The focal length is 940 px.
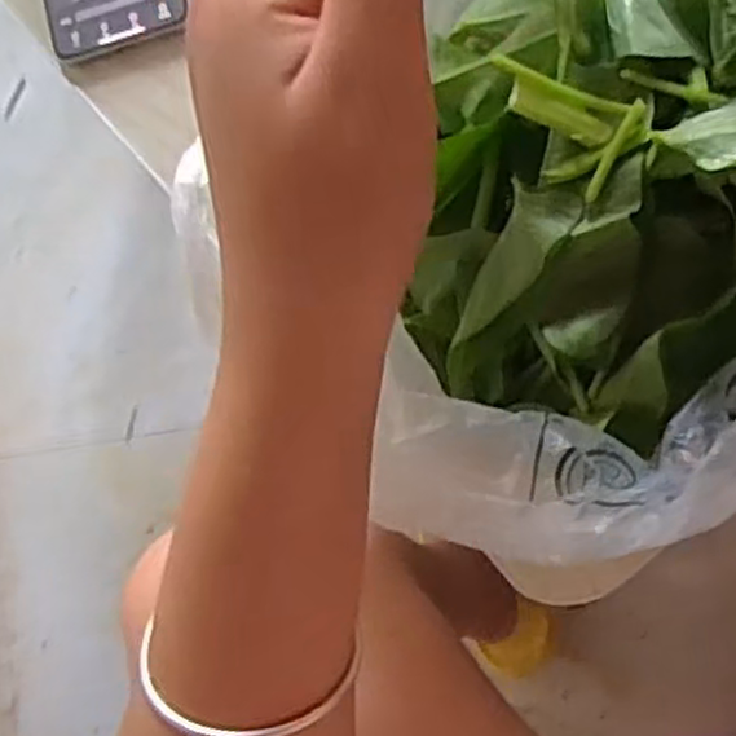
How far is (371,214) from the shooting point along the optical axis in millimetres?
209

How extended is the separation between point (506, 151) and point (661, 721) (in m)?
0.64

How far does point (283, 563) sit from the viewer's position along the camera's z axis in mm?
254

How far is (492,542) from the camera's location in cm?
31.4

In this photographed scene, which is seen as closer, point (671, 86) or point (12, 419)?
point (671, 86)

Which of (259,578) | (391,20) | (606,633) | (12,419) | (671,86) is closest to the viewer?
(391,20)

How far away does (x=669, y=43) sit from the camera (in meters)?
0.31

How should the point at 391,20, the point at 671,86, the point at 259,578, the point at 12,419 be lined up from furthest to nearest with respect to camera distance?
the point at 12,419 > the point at 671,86 > the point at 259,578 > the point at 391,20

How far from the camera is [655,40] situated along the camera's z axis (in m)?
0.31

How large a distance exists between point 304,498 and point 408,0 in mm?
123

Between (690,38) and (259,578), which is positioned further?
(690,38)

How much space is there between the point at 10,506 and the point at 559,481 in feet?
2.64

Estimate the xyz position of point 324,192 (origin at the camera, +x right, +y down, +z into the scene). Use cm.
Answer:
(-0.8, -3.7, 20.5)

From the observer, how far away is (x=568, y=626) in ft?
2.68

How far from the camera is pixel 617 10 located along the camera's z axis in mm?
316

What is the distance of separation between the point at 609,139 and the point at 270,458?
162 mm

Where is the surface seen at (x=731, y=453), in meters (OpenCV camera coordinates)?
(0.114, 0.027, 0.281)

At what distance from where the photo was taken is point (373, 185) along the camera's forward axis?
207mm

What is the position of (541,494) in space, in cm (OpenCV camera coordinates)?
(5.8, 4.2, 30.5)

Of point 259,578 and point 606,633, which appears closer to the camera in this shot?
point 259,578

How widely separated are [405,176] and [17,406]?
0.87 meters

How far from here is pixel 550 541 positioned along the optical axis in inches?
11.67
